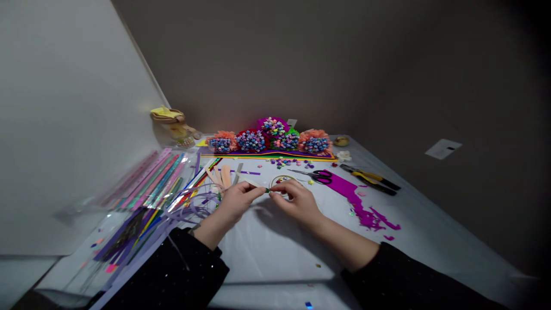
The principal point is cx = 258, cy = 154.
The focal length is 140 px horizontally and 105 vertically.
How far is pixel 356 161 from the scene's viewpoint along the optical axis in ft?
1.569

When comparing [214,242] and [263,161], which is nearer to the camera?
[214,242]

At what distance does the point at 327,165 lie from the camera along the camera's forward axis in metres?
0.469

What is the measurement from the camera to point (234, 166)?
17.76 inches

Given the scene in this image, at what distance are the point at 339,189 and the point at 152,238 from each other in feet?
1.435

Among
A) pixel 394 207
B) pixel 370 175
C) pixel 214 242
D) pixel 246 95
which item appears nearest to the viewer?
pixel 214 242

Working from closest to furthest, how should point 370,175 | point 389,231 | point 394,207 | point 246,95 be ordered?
point 389,231 → point 394,207 → point 370,175 → point 246,95

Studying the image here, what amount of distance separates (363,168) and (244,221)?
1.371 ft

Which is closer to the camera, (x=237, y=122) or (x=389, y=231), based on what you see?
(x=389, y=231)

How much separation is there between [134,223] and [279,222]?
1.036 ft

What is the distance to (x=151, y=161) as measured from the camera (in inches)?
17.44

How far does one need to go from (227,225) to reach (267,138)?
1.154 feet

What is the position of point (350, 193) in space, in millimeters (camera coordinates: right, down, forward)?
(253, 140, 370)

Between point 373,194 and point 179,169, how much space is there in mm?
573

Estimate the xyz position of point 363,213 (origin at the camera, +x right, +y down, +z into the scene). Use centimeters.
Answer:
(25.0, 18.4, 32.1)

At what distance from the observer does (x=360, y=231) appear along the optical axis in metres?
0.292

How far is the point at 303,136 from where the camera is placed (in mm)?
497

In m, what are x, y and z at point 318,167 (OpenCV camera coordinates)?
(0.203, 0.056, 0.456)

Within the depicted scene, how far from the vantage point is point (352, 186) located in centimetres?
38.7

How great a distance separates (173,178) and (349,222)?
0.477 metres

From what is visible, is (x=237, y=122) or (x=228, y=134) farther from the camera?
(x=237, y=122)

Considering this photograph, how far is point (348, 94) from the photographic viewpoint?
1.053 metres

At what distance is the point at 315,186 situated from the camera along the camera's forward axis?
1.274 feet
